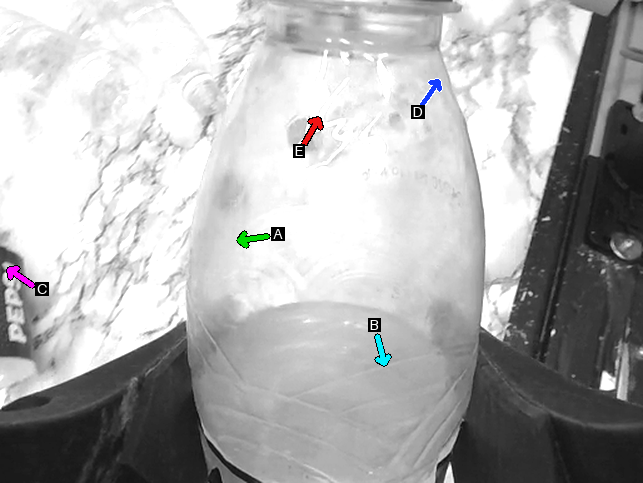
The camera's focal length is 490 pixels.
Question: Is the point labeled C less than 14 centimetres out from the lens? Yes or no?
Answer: No.

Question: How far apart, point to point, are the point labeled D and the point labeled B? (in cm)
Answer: ~4.7 centimetres.

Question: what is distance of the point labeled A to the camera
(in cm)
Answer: ~8.1 centimetres.

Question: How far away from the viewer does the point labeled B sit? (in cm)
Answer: ~7.9 centimetres.

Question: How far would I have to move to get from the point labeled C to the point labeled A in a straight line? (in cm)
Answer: ~30.4 centimetres.

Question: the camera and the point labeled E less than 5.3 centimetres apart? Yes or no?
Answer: No.

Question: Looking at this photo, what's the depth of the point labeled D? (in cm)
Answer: ~8.0 centimetres.

